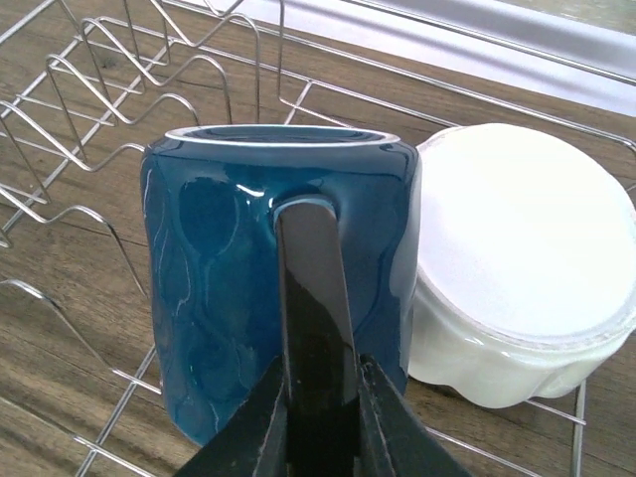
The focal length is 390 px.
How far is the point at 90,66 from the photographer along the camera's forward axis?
299 mm

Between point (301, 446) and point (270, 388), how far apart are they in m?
0.012

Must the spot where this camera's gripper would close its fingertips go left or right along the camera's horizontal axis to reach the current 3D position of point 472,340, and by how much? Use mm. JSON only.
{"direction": "right", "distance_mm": 56}

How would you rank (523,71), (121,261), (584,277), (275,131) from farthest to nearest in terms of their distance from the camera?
(523,71) > (121,261) > (584,277) > (275,131)

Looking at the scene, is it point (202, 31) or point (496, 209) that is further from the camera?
point (202, 31)

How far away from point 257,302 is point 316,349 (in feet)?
0.081

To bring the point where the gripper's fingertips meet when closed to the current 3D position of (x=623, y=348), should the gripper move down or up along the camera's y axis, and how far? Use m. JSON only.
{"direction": "down", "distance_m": 0.027}

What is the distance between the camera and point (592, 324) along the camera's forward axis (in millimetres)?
146

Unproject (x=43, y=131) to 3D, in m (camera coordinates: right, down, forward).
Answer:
(-0.188, -0.074, 0.264)

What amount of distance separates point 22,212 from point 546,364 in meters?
0.291

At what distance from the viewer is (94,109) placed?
0.277m

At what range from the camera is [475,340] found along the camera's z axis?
14.3 centimetres

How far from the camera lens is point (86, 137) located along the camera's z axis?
0.266 metres

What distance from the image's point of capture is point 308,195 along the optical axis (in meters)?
0.084

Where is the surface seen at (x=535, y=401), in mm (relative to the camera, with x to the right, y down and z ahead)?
(113, 84, 198)

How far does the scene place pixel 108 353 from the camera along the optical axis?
20.3cm

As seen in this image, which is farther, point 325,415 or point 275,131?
point 275,131

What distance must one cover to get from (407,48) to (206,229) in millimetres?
280

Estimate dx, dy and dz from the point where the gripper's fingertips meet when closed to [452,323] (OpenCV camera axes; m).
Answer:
(0.050, -0.003, 0.050)

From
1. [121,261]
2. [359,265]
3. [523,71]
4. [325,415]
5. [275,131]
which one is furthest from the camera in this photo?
[523,71]

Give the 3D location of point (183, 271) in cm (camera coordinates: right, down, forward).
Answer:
(-3.2, 0.8, 9.2)

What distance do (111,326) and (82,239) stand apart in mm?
60

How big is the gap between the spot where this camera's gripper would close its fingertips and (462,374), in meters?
0.081

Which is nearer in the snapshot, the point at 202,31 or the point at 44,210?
the point at 44,210

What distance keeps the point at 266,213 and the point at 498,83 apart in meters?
0.289

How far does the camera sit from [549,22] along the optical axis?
25.5 cm

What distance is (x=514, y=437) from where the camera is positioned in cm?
19.2
